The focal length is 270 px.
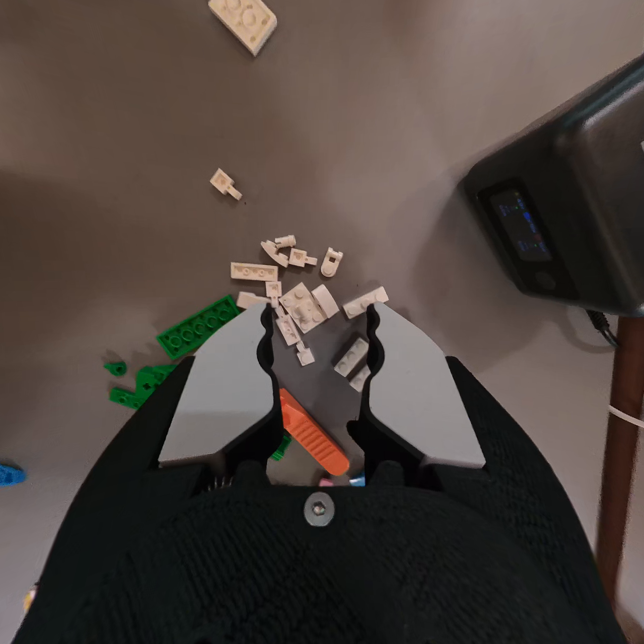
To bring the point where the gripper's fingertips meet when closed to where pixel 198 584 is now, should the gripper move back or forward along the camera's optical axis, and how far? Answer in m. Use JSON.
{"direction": "back", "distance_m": 0.103}

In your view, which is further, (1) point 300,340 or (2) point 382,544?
(1) point 300,340

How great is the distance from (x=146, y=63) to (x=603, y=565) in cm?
42.4

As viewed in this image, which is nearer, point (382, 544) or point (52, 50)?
point (382, 544)

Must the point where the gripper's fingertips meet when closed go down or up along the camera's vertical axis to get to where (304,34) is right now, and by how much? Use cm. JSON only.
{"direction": "up", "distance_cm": 11.9}

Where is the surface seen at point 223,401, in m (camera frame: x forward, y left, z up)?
(0.076, 0.028, -0.022)

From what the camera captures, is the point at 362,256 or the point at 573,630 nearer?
the point at 573,630

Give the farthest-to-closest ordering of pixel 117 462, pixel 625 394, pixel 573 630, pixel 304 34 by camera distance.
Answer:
pixel 625 394, pixel 304 34, pixel 117 462, pixel 573 630

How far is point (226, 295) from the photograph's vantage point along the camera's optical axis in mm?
149

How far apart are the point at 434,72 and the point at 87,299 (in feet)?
0.69

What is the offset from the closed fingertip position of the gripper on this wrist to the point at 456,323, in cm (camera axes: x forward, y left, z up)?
(0.9, -7.7, -0.9)

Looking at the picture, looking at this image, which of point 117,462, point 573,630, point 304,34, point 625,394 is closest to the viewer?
point 573,630

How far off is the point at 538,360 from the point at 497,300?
47mm

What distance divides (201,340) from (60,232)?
9.0 cm

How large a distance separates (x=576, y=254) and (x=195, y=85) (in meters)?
0.17

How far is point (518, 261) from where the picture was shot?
0.419ft

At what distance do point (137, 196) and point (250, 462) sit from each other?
0.14 m

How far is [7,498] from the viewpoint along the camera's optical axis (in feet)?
0.59

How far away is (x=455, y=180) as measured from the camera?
0.14 m

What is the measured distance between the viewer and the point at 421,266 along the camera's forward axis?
0.478ft

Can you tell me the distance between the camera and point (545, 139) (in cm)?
8.5

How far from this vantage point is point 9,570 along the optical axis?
7.73 inches

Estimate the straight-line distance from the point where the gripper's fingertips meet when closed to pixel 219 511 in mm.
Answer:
106

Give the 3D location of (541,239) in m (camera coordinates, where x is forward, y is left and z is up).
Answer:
(0.107, -0.087, 0.033)

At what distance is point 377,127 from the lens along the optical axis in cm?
12.9

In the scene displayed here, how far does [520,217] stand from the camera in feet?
0.36

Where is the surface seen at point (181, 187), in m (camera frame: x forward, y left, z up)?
(0.135, 0.070, 0.067)
